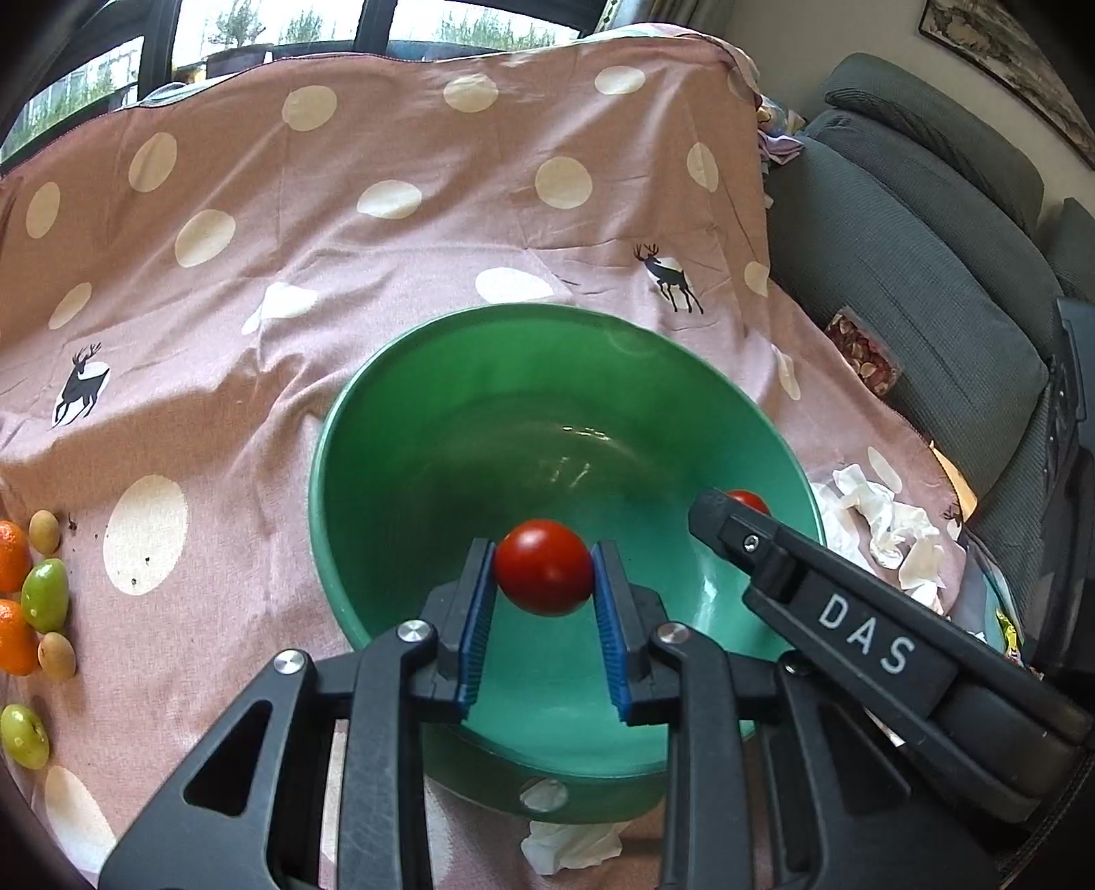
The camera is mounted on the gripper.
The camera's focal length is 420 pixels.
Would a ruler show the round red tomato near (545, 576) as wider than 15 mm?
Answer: yep
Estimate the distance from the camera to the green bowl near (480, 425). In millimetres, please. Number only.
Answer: 224
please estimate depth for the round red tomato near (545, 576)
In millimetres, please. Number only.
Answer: 102
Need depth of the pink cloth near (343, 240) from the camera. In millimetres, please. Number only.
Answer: 316
